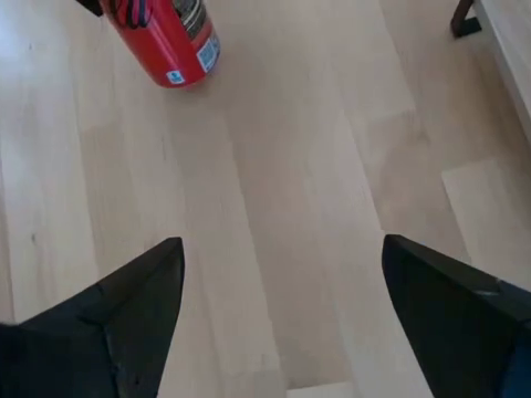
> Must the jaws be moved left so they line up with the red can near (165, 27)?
Yes.
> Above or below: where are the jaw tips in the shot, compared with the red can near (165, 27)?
Below.
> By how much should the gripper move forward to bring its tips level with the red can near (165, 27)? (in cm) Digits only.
16.6
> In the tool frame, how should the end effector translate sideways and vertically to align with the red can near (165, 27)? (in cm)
6.6 left and 8.0 up
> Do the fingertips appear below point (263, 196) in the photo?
Yes.
